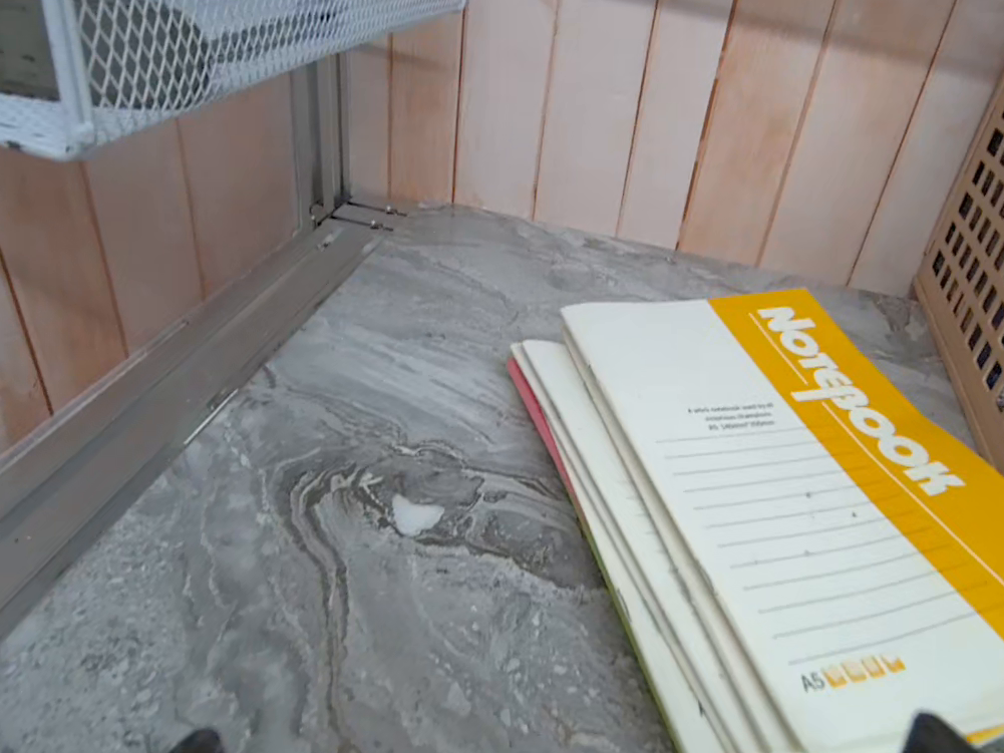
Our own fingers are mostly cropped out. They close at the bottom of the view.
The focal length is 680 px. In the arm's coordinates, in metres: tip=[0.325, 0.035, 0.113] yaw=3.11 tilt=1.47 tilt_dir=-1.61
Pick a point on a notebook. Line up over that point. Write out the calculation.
Notebook: at (818, 520)
Going straight down, the gripper lands: below the picture
Gap right in the picture: about 0.097 m
Gap up in the picture: about 0.118 m
Picture right, in the arm's axes = (cos(yaw), sin(yaw)) = (cos(3.11), sin(3.11)) = (-1.000, 0.032)
Picture up, in the arm's axes = (-sin(yaw), cos(yaw)) = (-0.032, -1.000)
Move = gap right * picture right + gap up * picture up = 0.097 * (-1.000, 0.032) + 0.118 * (-0.032, -1.000) = (-0.101, -0.115) m
Goal = tip + move = (0.325, 0.035) + (-0.101, -0.115) = (0.224, -0.080) m
Distance to move = sqrt((-0.101)^2 + (-0.115)^2) = 0.153 m
Lined up already (within 0.02 m)? 0.153 >= 0.02, so no
